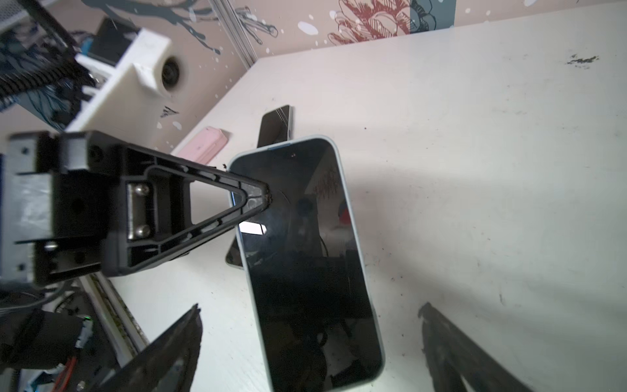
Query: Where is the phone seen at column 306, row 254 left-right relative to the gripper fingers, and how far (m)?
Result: Left by 0.005 metres.
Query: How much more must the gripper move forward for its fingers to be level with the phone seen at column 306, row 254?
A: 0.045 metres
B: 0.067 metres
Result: A
